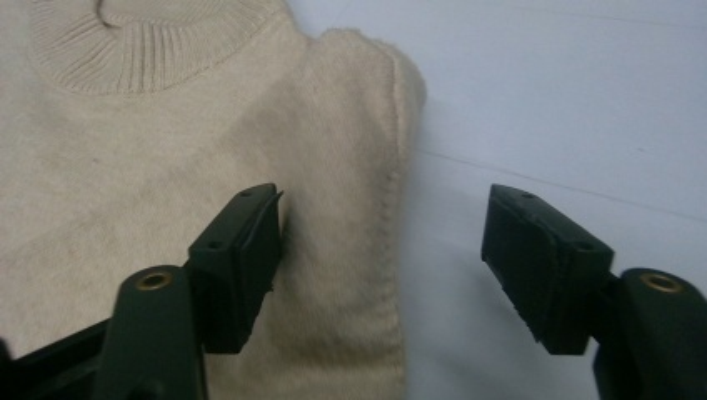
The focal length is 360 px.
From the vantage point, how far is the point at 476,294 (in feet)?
0.360

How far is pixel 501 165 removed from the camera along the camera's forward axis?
134mm

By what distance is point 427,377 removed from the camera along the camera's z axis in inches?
3.87

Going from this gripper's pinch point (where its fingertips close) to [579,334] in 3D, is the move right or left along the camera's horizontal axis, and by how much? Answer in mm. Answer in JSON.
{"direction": "right", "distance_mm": 34}

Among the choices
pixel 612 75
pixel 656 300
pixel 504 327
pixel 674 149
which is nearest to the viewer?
pixel 656 300

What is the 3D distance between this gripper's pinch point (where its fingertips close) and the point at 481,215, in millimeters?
37

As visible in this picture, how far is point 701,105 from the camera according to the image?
14.0 cm

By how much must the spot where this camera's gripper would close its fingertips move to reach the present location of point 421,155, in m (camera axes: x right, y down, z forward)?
(0.017, -0.023, 0.028)

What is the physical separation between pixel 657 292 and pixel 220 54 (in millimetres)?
197

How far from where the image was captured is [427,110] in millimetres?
153

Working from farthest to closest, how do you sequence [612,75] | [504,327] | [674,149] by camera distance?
[612,75]
[674,149]
[504,327]

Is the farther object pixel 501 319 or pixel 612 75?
pixel 612 75

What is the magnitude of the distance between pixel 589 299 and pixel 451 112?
0.101 meters

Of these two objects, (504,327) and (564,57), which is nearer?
(504,327)

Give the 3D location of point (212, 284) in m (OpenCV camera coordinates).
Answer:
(-0.026, 0.016, 0.068)

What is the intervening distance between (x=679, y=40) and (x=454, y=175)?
0.416 ft

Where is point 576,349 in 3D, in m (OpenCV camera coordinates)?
(0.042, 0.028, 0.068)

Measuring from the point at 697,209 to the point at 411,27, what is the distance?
141mm

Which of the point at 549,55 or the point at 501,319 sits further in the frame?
the point at 549,55

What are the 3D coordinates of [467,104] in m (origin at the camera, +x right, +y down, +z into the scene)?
(0.048, -0.040, 0.153)

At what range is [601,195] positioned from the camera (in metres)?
0.124

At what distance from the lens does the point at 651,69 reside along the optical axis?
6.03 inches

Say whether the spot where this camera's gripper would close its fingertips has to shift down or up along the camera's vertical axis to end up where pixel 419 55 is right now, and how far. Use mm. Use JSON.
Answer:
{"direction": "up", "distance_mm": 75}

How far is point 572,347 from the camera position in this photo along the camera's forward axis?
68 millimetres

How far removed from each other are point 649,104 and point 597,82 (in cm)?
2.1

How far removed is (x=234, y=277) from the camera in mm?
68
